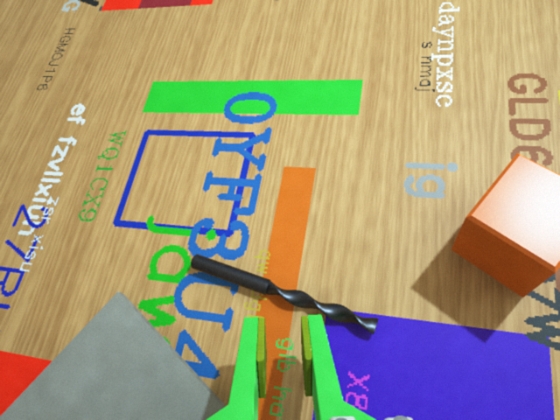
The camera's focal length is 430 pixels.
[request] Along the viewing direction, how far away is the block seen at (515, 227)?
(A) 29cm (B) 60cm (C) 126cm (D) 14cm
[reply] (D)
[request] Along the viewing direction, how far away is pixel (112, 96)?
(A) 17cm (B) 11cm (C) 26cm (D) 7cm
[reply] (C)
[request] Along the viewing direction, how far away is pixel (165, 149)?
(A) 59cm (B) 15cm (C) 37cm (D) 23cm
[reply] (D)
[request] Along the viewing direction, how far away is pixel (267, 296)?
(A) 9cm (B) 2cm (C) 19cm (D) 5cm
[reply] (C)
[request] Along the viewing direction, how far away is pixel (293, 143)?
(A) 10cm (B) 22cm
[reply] (B)
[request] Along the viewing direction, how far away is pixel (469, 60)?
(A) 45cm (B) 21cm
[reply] (B)
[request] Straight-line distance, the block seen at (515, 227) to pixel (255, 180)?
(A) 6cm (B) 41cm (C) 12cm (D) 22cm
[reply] (C)
